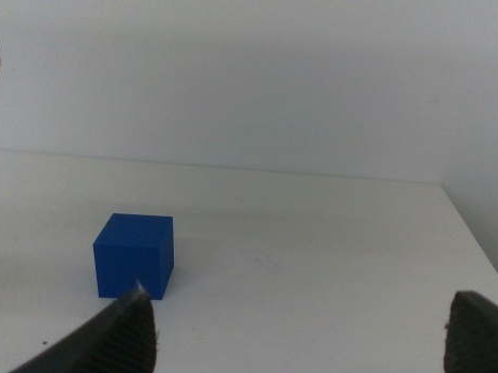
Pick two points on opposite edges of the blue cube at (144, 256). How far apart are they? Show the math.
Physical size: about 6.5 cm
Endpoints: (93, 254), (173, 258)
Apparent size = sqrt((173 - 93)^2 + (258 - 254)^2) = 80 px
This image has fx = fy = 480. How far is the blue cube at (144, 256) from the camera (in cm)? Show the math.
Distance = focal length * physical size / apparent size = 480 * 6.5 / 80 = 39.0 cm
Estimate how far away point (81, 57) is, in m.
0.603
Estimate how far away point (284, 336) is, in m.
0.367
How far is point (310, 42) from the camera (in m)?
0.585
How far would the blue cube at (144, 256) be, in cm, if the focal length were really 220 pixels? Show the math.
Distance = focal length * physical size / apparent size = 220 * 6.5 / 80 = 17.9 cm
